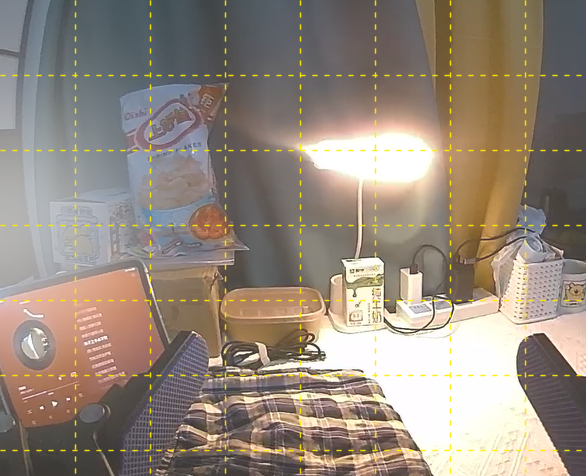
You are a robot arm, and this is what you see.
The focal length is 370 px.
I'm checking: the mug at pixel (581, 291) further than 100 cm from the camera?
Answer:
Nope.
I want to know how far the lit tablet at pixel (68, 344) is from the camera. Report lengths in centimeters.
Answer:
36.6 cm or so.
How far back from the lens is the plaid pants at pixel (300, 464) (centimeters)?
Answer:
Depth: 26.7 cm.
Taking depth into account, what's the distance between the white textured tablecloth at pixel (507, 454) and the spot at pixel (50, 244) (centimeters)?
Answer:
Approximately 69.3 cm.
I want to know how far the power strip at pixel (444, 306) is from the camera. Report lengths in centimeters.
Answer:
Around 59.2 cm.
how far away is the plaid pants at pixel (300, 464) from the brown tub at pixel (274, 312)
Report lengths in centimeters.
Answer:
They're about 30.1 cm apart.
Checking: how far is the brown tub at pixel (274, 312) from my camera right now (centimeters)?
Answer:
About 55.7 cm.
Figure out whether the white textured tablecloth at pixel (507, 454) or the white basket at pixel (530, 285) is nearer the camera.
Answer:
The white textured tablecloth sits closer.
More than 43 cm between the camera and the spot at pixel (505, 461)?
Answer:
Nope.
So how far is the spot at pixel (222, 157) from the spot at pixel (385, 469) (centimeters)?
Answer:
Looks like 51.9 cm.
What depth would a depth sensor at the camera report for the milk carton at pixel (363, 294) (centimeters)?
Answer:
About 57.8 cm.
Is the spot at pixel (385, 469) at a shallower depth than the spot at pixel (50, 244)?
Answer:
Yep.
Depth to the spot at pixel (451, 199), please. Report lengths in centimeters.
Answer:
59.0 cm from the camera.
